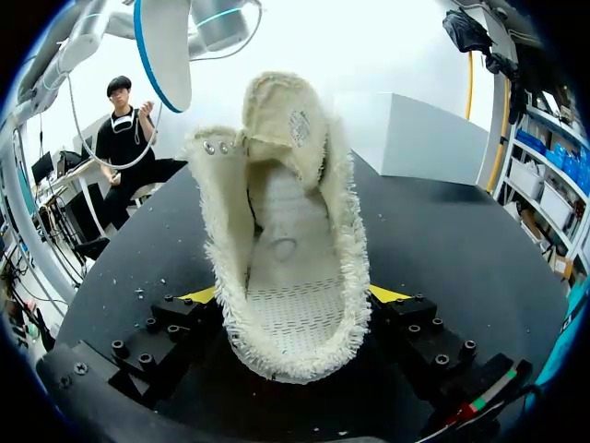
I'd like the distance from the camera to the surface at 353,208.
4 inches
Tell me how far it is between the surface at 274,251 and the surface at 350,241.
3 inches
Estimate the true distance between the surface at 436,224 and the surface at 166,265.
11 inches
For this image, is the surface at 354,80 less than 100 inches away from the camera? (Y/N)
Y
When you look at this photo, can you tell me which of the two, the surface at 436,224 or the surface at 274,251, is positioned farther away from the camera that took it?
the surface at 436,224
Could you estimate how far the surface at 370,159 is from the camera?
13 inches
